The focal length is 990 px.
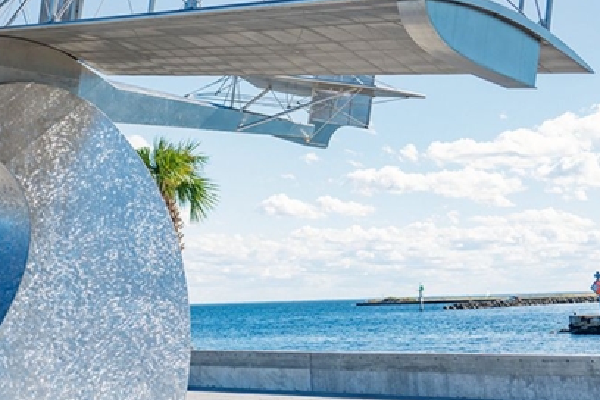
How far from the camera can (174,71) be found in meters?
13.8

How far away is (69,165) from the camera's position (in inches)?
464

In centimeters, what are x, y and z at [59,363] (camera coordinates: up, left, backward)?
(-180, 264, -1085)

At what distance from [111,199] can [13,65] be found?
2.16 meters

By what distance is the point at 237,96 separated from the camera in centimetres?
1644

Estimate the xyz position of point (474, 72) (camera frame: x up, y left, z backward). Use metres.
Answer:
(1.33, -1.80, -10.54)

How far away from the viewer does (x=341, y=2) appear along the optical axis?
392 inches

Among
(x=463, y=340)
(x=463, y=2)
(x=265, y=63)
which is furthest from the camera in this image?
(x=463, y=340)

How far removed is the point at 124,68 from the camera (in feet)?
45.4

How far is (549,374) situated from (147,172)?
313 inches

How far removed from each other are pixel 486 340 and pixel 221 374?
6400 centimetres

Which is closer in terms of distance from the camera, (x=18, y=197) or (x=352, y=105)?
(x=18, y=197)

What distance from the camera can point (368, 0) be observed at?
982 centimetres

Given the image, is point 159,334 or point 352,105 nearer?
point 159,334

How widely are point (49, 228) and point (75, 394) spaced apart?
1.94 meters

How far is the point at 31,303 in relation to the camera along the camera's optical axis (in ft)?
35.9

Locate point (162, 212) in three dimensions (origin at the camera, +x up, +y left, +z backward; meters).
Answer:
(-0.16, 1.71, -12.27)

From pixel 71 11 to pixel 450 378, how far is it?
9004 millimetres

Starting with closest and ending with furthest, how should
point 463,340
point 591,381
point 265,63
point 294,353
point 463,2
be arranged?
point 463,2, point 265,63, point 591,381, point 294,353, point 463,340

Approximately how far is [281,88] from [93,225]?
6.17 metres

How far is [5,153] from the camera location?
37.6 feet

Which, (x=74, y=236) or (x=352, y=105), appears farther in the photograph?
(x=352, y=105)

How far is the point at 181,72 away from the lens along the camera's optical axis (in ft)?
45.3
